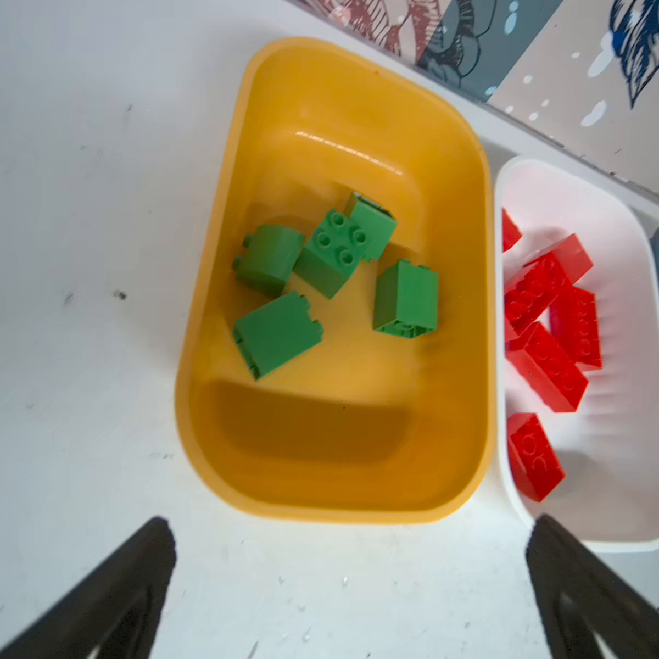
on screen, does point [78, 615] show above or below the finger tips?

below

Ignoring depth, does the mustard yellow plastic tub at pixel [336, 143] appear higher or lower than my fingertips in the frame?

higher

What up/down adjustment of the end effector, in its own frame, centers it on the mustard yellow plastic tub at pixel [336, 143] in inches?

2.9 up

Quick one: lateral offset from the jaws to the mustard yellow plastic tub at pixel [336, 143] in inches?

0.2 to the left

